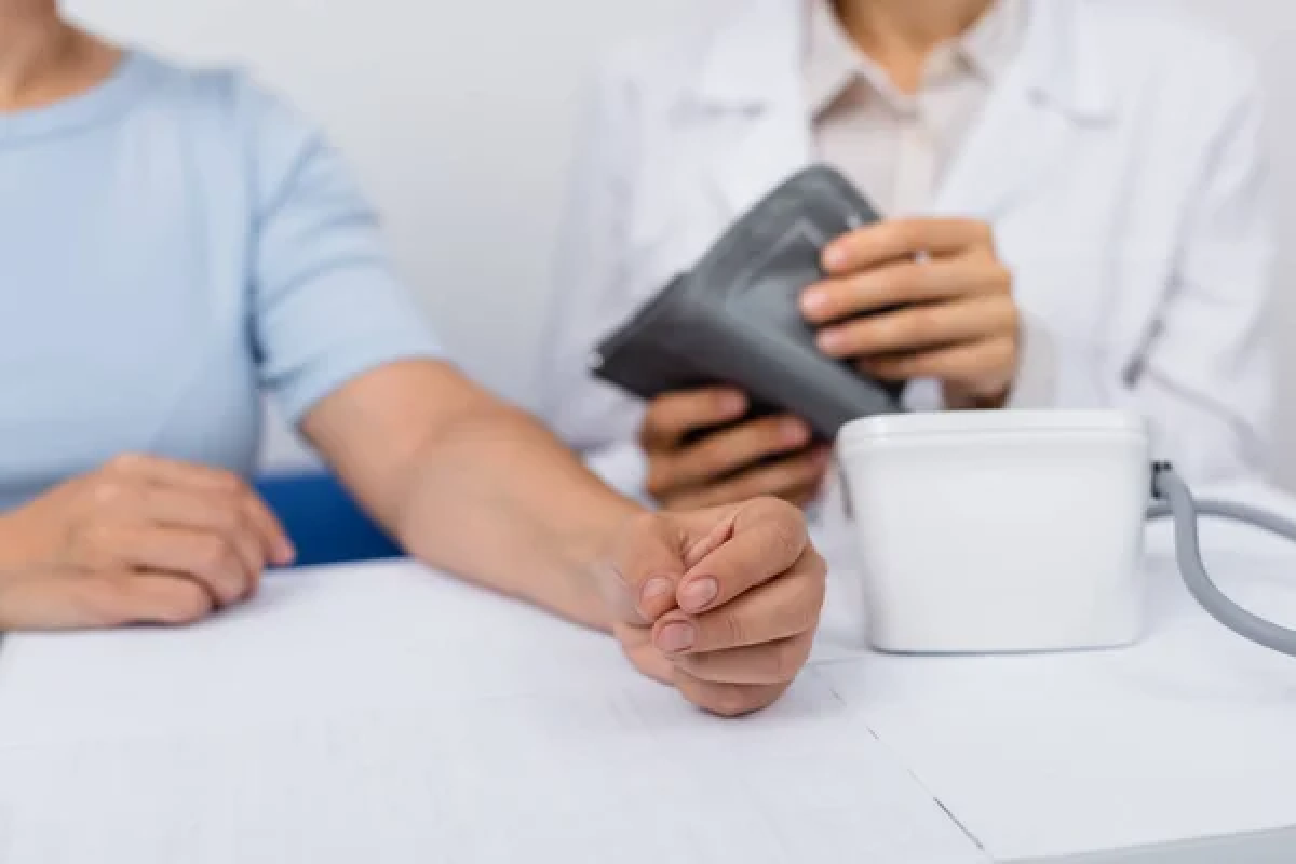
**Question:** What's nearer the camera in this picture, the blood pressure cuff or the point at (1072, 258)?
**Answer:** Pretty sure it's the blood pressure cuff.

**Question:** Is it the point at (1245, 258) or the point at (1029, 621) that's closer to the camera?
**Answer:** It looks like the point at (1029, 621) is nearer.

**Question:** I want to know how far the blood pressure cuff at (754, 314) is from the point at (1072, 258). In feet, please.
**Answer:** Close to 1.8 feet.

**Question:** camera to the point at (1020, 70) distance pls
In feet, please.
**Answer:** The depth is 5.9 feet.

